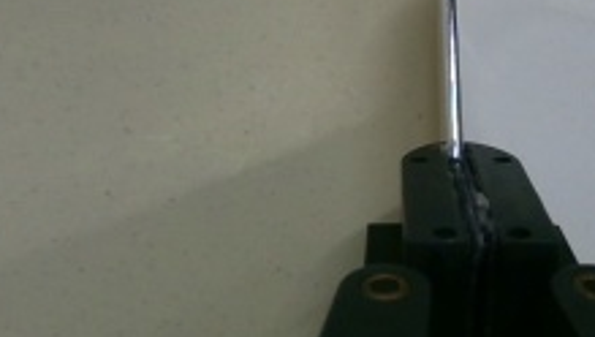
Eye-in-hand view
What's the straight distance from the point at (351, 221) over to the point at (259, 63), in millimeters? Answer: That's roughly 39 mm.
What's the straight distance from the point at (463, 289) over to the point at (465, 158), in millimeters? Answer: That's roughly 31 mm.
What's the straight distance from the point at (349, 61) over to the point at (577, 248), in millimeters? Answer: That's roughly 67 mm.
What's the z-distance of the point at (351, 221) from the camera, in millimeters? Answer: 122 mm.
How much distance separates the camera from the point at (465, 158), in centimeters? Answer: Close to 10.0 cm.
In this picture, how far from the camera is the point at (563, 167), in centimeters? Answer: Roughly 13.4 cm from the viewpoint.
